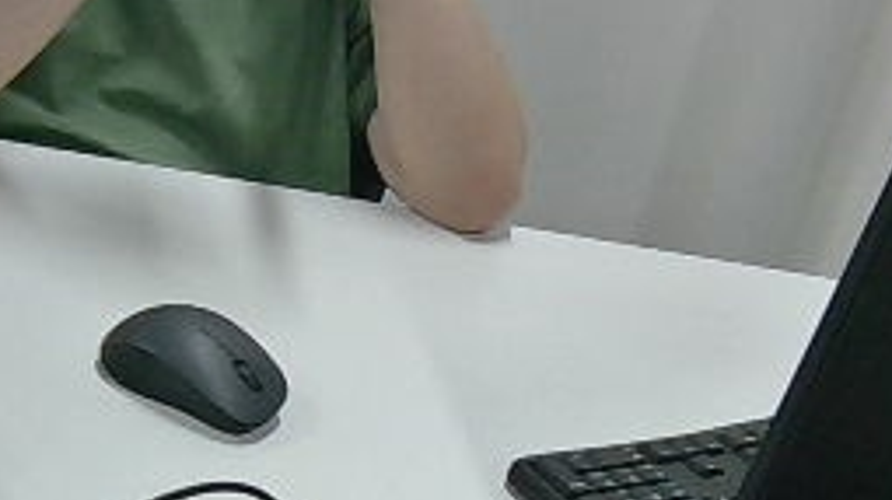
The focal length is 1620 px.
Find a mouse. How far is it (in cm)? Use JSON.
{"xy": [190, 361], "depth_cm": 86.0}
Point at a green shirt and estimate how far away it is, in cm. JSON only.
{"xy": [222, 47], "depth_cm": 119.0}
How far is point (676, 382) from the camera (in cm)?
105.4
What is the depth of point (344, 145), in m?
1.23
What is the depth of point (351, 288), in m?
1.05
